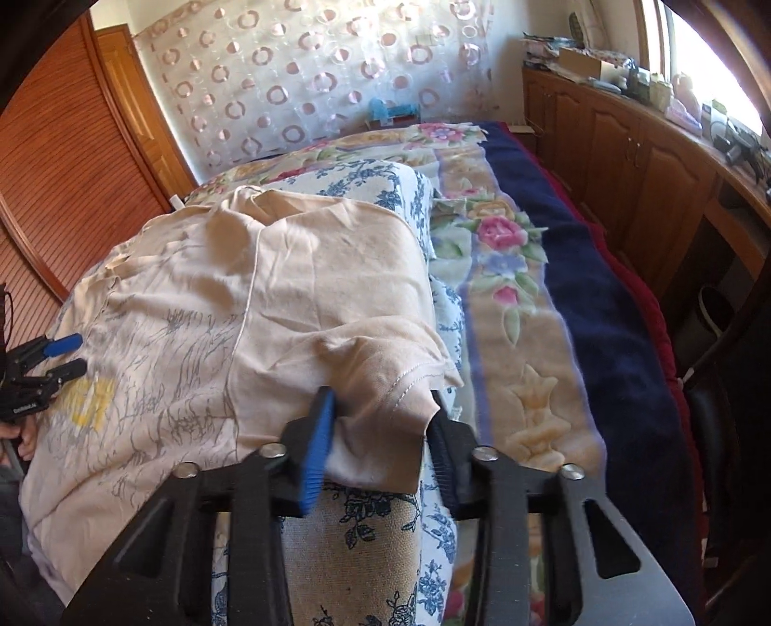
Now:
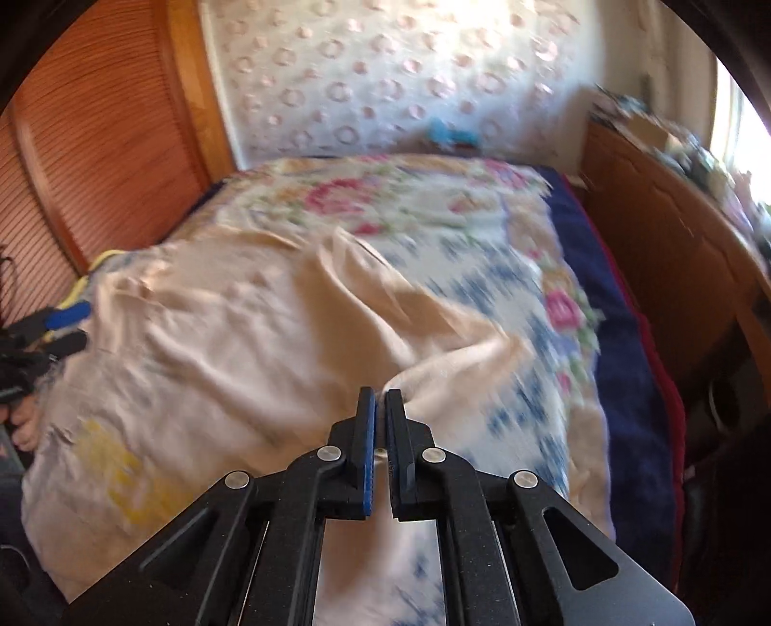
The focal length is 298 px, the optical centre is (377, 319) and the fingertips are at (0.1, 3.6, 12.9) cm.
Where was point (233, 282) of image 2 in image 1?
[166, 243]
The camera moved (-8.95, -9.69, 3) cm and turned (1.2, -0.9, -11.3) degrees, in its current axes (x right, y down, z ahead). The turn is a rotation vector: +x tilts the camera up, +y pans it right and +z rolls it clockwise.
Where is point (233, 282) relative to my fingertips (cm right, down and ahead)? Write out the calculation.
Match in image 1: (166, 243)
Lens distortion: too large to triangulate
Depth by eye ≈ 26.4 cm
Right of the camera ≈ -14.0 cm
Down from the camera ≈ -3.5 cm
Offset = (right, down, depth) - fingertips = (-14.0, -3.5, 26.4) - (0.1, 3.6, 12.9) = (-14.1, -7.1, 13.5) cm
Between the fingers? no
